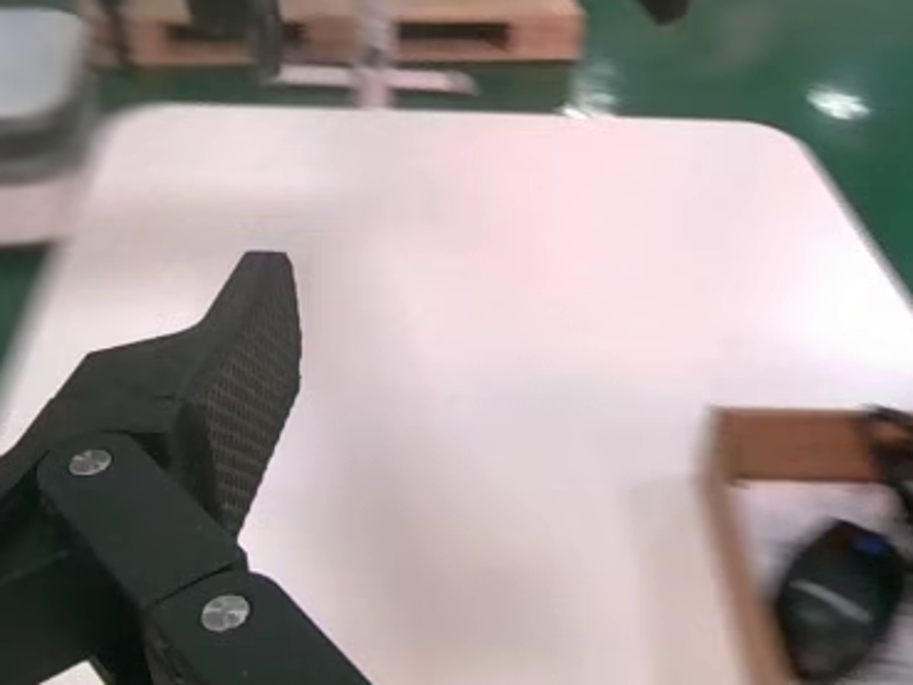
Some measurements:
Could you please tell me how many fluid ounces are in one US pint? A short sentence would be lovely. There are 16 US fluid ounces in one US pint.
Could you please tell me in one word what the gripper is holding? Nothing
Grasp planning: width of the mouse at (835, 597)? A rough figure will do. 5 cm
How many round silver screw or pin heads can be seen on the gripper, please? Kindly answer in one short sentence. There are two round silver heads on the gripper.
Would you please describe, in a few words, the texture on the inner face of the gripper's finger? A fine, grid-like woven texture
